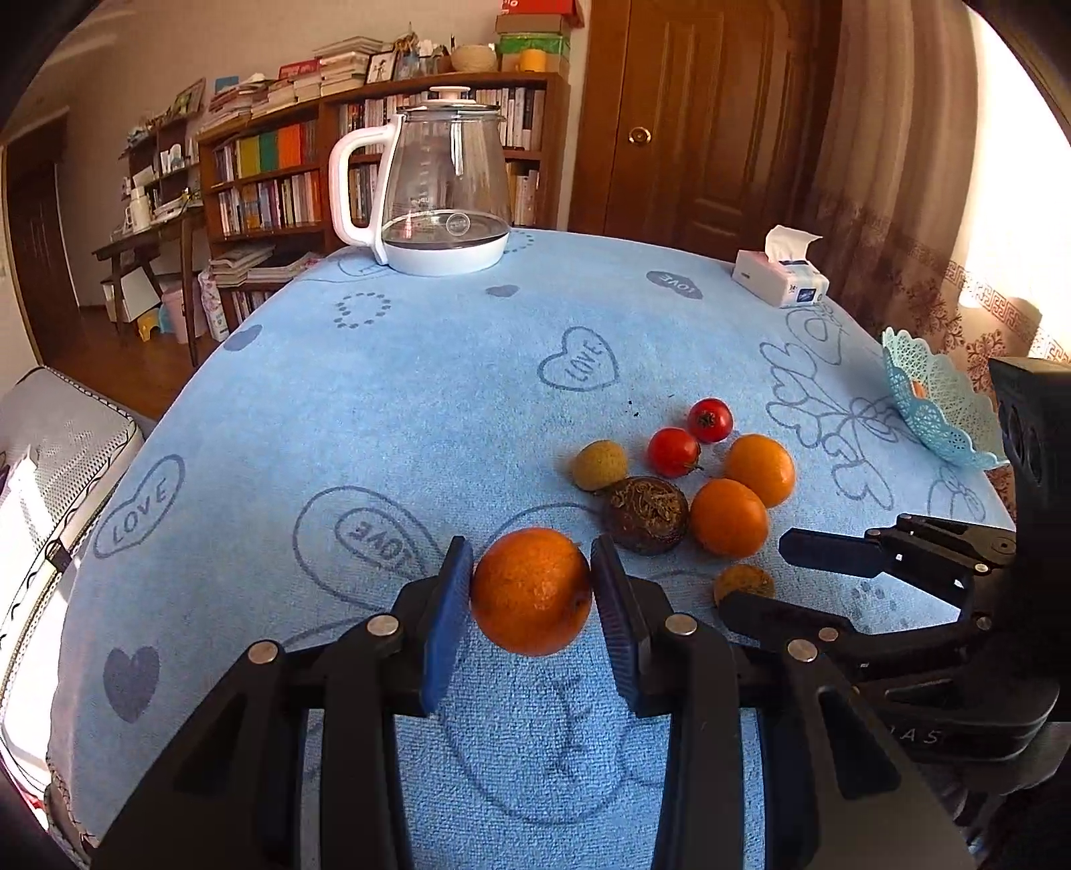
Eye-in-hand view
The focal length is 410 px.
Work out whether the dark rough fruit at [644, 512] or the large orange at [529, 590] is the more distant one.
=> The dark rough fruit
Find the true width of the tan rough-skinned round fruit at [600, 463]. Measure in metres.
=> 0.029 metres
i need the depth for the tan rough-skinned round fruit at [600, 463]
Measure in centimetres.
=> 19.7 centimetres
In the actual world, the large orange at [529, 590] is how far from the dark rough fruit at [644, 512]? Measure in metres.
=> 0.088 metres
